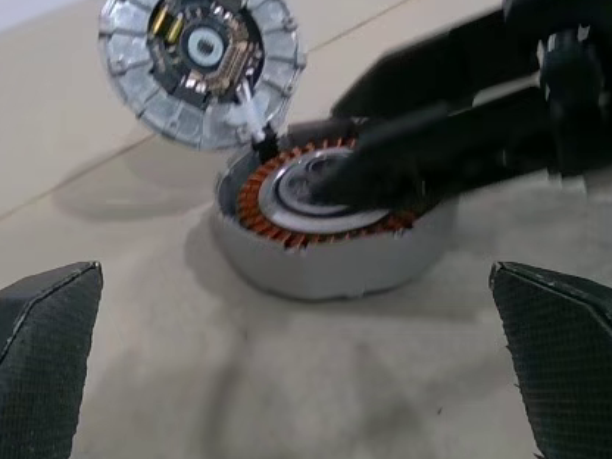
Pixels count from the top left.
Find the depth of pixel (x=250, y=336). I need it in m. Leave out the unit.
0.213

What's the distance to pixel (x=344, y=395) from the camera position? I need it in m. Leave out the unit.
0.188

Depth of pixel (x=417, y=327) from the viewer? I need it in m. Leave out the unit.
0.208

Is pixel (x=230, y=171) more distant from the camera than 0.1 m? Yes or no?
yes

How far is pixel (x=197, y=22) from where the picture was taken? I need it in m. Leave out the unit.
0.201

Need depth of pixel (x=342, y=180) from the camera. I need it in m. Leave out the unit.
0.196

